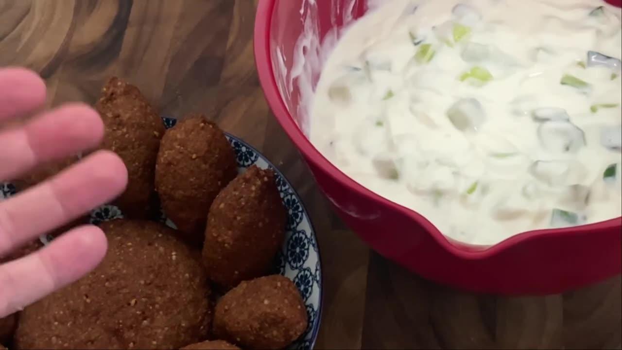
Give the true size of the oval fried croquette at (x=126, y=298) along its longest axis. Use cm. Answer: Roughly 10.8 cm.
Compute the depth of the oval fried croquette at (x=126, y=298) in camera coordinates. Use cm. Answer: Roughly 53.7 cm.
